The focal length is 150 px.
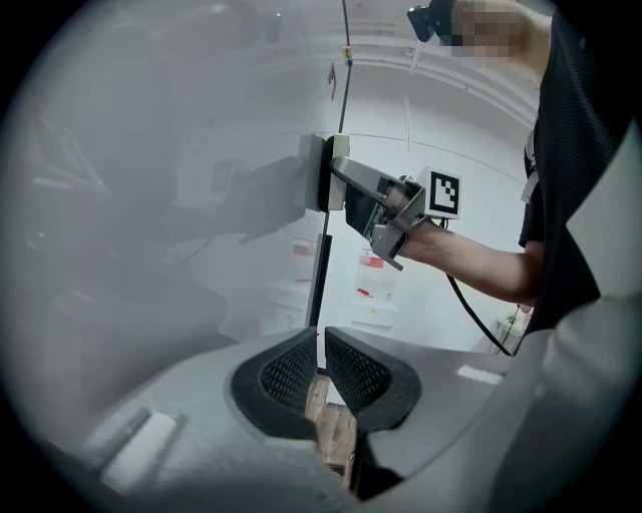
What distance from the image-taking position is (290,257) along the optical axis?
0.17m

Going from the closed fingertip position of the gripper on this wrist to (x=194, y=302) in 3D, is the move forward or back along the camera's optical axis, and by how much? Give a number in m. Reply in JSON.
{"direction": "back", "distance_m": 0.056}

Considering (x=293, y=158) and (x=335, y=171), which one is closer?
(x=293, y=158)

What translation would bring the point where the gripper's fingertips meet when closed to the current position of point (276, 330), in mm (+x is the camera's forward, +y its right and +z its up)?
(51, -60, -34)

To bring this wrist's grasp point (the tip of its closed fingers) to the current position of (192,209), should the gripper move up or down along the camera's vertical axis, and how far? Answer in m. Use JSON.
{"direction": "up", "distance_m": 0.071}

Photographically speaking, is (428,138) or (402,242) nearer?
(402,242)

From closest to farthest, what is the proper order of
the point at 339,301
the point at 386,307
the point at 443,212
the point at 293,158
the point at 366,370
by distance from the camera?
the point at 366,370 → the point at 293,158 → the point at 443,212 → the point at 386,307 → the point at 339,301

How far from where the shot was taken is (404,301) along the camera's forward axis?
966mm

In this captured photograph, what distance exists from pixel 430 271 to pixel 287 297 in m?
1.12

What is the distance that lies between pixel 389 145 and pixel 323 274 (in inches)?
51.96

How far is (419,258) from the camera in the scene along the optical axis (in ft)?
0.69

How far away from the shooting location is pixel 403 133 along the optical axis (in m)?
1.02

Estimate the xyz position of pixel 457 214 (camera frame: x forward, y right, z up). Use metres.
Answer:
(0.165, 0.189, 0.055)

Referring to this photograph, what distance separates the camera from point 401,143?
102.9cm

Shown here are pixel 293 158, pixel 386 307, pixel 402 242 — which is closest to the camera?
pixel 293 158

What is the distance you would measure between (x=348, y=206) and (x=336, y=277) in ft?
2.92

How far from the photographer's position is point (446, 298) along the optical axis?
911 mm

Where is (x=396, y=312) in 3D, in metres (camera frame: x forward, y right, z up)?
(0.849, 0.466, -0.357)

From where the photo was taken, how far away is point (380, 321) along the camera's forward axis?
86.0cm

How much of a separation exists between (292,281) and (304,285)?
0.07m

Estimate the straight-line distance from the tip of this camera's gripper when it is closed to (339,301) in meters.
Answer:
1.06

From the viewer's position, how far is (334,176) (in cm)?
20.2

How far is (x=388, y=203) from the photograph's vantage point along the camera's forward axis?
0.621 feet

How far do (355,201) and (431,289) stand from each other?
3.458 ft

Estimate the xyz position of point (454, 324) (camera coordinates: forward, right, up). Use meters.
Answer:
(0.896, 1.045, -0.546)

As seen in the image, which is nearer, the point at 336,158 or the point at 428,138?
the point at 336,158

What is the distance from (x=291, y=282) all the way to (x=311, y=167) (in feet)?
0.48
